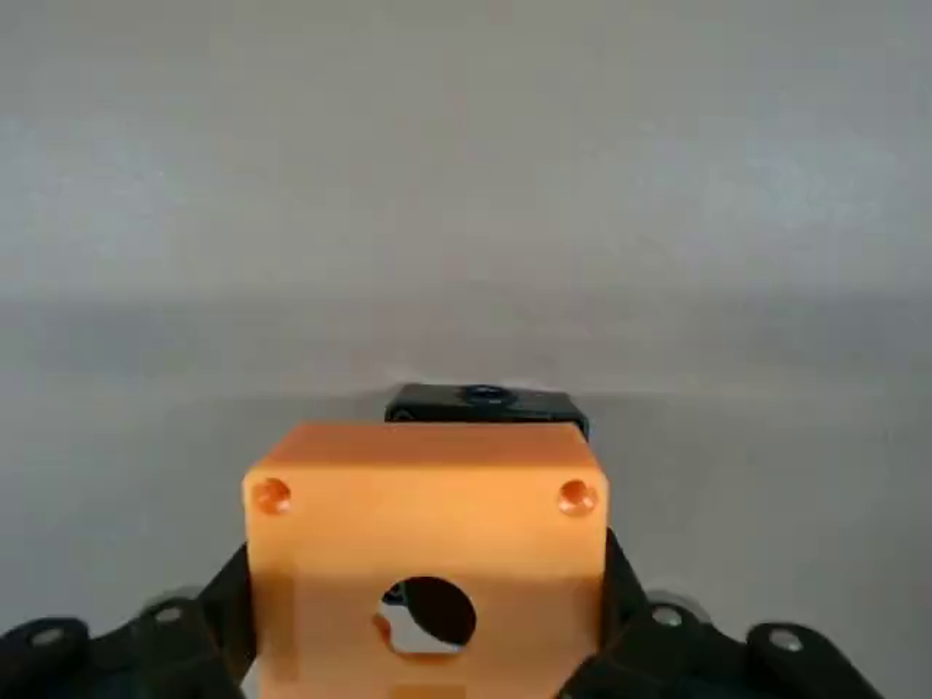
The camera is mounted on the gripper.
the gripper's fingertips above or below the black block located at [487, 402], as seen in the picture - below
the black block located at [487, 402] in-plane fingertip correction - 0.014m to the right, 0.029m up
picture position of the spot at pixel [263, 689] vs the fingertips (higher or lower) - lower
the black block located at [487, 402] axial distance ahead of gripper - 0.049m
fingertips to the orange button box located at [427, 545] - 0.041m
